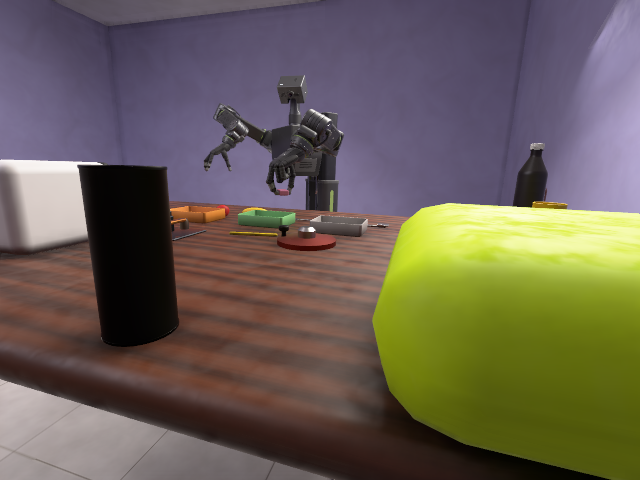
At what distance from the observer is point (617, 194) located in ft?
4.724

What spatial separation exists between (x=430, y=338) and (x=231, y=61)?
14.662 ft

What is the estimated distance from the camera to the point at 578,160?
5.961 ft

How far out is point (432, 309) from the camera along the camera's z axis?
0.183 meters

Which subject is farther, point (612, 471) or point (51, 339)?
point (51, 339)

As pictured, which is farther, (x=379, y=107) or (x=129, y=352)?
(x=379, y=107)

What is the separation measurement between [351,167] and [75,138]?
3.460 meters

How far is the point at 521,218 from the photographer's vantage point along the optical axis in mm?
314

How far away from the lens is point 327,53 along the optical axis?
3.555 meters

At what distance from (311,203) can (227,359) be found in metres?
1.489

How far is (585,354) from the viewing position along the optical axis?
0.505ft

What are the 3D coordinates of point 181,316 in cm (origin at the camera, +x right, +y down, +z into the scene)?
(-17.0, 9.4, 39.3)

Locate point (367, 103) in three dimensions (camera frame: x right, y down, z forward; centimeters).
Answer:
(52.7, -151.4, 354.4)

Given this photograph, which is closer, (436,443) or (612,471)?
(612,471)

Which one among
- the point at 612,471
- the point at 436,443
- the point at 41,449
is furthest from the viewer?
the point at 41,449

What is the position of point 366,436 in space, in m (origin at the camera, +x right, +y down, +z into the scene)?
(0.033, 0.141, 0.229)

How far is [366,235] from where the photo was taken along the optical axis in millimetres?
895

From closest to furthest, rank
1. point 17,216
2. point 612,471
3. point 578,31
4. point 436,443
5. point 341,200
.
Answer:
point 612,471
point 436,443
point 17,216
point 578,31
point 341,200

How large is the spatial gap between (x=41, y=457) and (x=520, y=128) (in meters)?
3.750

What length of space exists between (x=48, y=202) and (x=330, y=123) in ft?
2.146

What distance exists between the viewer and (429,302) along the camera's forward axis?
0.185 m

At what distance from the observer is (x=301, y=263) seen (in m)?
0.621

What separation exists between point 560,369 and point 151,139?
514.9cm
